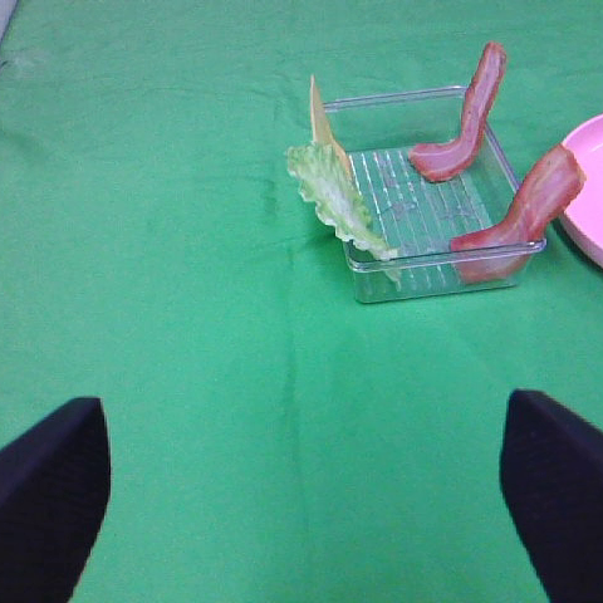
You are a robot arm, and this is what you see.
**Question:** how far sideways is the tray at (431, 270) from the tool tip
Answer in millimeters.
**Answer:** 93 right

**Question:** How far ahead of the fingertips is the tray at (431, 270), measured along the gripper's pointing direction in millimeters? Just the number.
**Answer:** 297

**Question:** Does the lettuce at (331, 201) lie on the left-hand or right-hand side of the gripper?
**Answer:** right

